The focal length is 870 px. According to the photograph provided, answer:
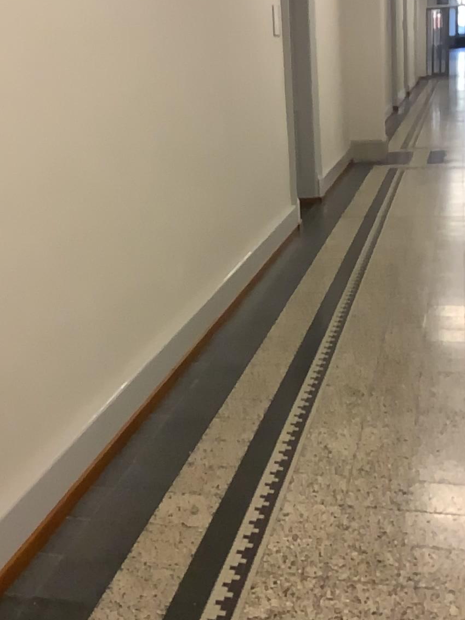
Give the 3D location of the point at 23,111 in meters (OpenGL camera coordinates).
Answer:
(-0.65, 0.62, -2.69)

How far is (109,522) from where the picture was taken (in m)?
2.87

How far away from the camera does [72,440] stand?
3100 mm

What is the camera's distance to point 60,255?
117 inches

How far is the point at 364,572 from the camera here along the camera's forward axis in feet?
8.37

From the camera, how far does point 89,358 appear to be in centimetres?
326

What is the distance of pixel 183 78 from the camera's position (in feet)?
13.9

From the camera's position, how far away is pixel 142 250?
3.75 meters

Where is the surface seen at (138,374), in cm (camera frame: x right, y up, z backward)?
(-39, -27, -367)

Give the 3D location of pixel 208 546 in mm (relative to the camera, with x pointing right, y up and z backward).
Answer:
(-73, -723, -2724)

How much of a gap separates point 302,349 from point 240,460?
116 cm

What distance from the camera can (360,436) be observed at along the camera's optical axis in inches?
134

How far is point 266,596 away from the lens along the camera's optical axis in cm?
247

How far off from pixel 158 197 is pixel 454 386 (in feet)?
5.09
